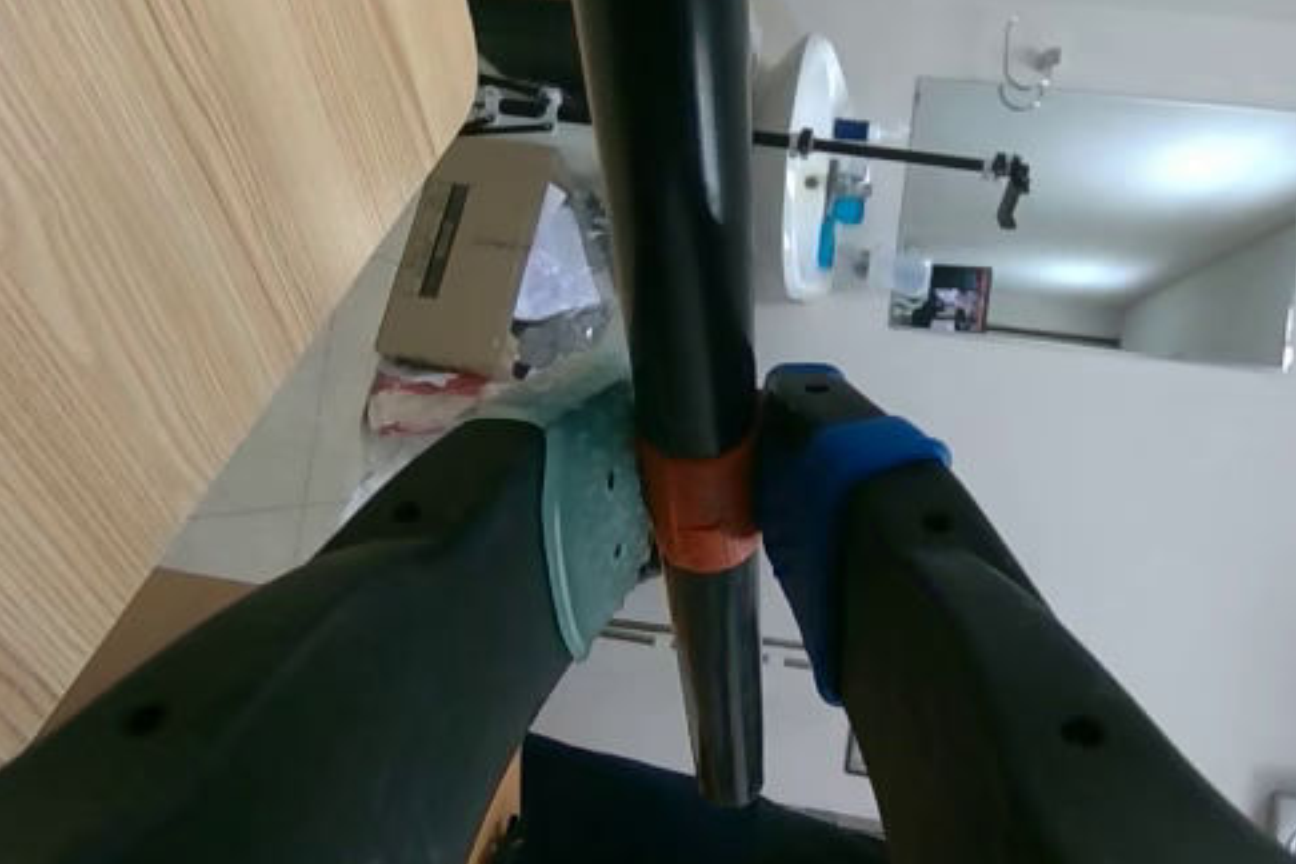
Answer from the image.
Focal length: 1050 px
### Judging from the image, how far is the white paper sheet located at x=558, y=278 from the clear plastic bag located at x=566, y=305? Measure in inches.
About 2.3 inches.

